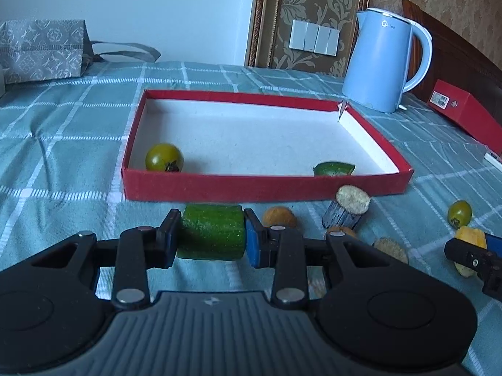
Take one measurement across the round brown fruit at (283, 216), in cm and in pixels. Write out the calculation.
Real size: about 2.7 cm
Endpoints: (262, 216), (296, 217)
Size in pixels = sqrt((296 - 262)^2 + (217 - 216)^2) = 34 px
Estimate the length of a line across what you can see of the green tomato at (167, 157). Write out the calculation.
Real size: about 3.4 cm
Endpoints: (145, 157), (183, 157)
Size in pixels = 183 - 145 = 38 px
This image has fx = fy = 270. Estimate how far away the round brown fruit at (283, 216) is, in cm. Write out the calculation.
Depth = focal length * real size / size in pixels = 270 * 2.7 / 34 = 21.4 cm
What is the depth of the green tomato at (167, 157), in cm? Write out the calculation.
Depth = focal length * real size / size in pixels = 270 * 3.4 / 38 = 24.2 cm
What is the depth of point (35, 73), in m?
0.434
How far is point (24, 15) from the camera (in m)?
0.603
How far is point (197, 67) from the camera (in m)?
0.617
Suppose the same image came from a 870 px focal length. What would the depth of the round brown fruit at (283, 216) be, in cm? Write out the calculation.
Depth = focal length * real size / size in pixels = 870 * 2.7 / 34 = 69.1 cm
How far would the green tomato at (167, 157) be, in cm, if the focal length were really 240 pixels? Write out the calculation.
Depth = focal length * real size / size in pixels = 240 * 3.4 / 38 = 21.5 cm
